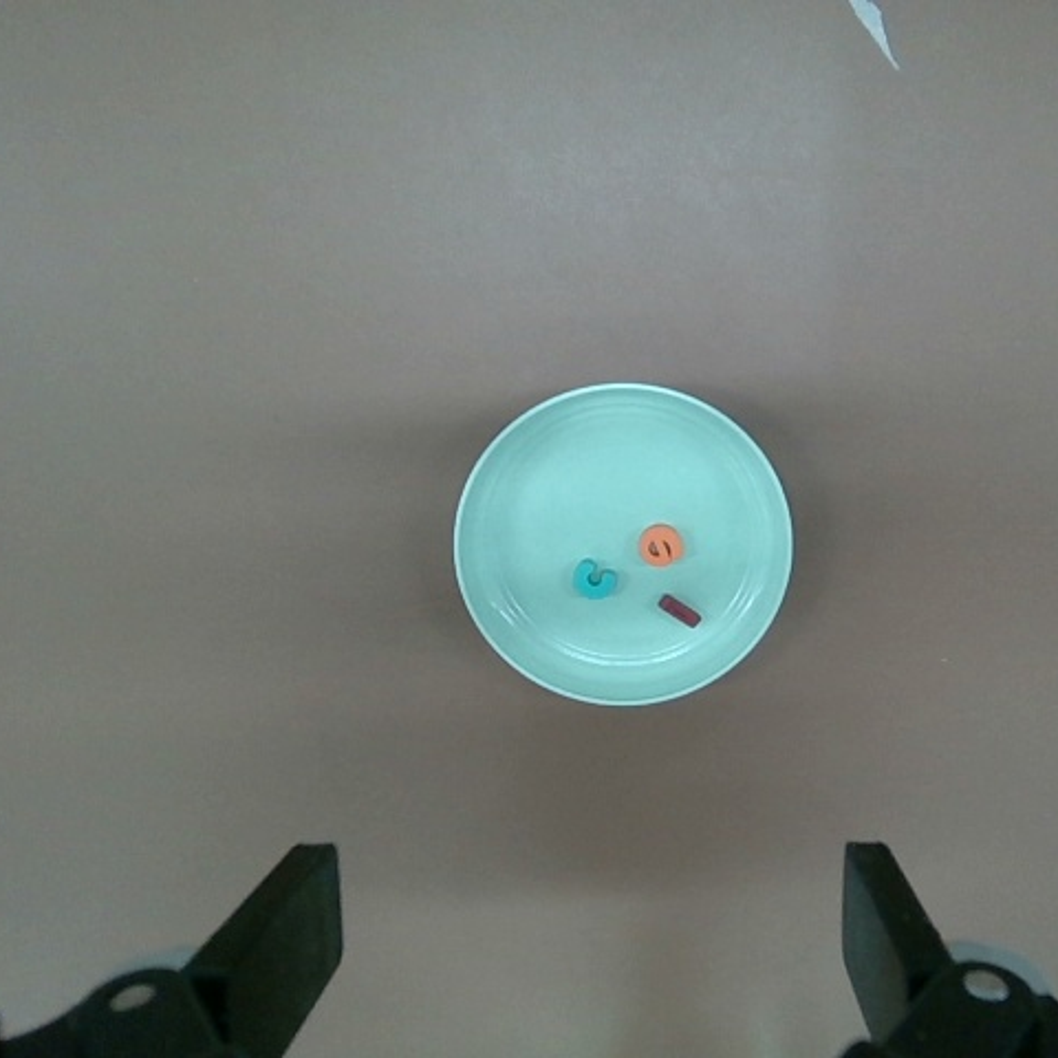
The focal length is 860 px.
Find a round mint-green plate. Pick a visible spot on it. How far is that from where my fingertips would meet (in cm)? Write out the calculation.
Where the fingertips would meet: pixel (594, 861), depth ≈ 16.4 cm
Round mint-green plate: pixel (600, 463), depth ≈ 50.5 cm
Forward = object depth - fingertip depth = 50.5 - 16.4 = 34.1 cm
Right of the fingertips ≈ -1.8 cm
Down from the fingertips ≈ -10.6 cm
Distance = sqrt(forward^2 + right^2 + down^2) = sqrt(34.1^2 + (-1.8)^2 + (-10.6)^2) = 35.8 cm
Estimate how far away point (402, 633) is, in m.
0.537
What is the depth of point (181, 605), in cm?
52.7
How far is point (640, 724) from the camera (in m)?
0.559
